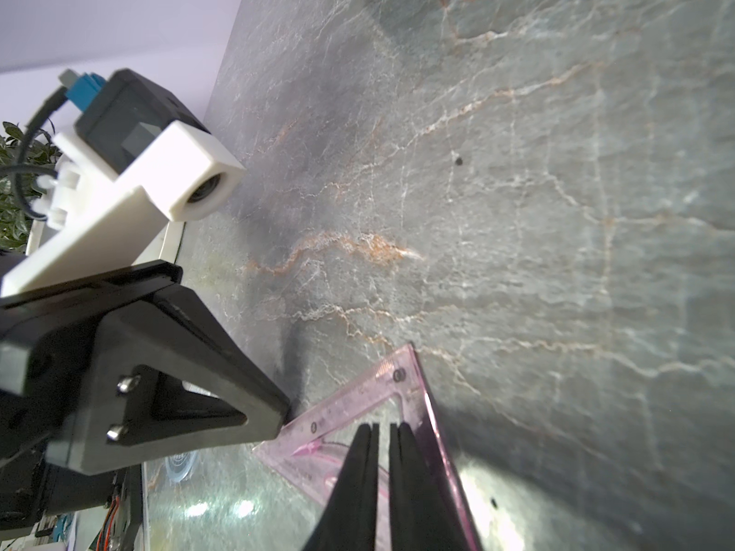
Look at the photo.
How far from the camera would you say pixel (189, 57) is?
roughly 537 millimeters
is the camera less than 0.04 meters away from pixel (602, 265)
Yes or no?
no
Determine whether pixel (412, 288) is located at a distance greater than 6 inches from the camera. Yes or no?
no
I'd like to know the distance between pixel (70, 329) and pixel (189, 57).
roughly 607 millimeters
